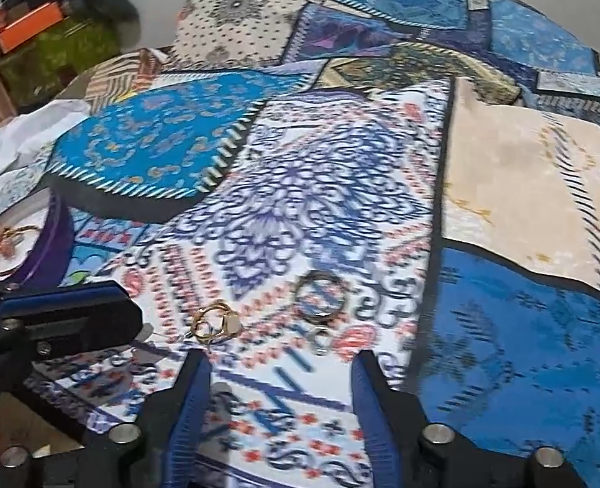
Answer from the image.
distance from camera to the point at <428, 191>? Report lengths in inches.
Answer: 8 in
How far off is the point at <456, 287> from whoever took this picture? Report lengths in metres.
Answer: 0.15 m
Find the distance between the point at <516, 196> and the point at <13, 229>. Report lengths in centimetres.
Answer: 36 cm
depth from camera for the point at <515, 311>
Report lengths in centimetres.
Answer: 14 cm
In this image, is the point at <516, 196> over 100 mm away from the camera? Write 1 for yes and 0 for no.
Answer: 1
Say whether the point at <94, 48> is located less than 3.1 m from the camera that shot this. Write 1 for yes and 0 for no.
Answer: 1
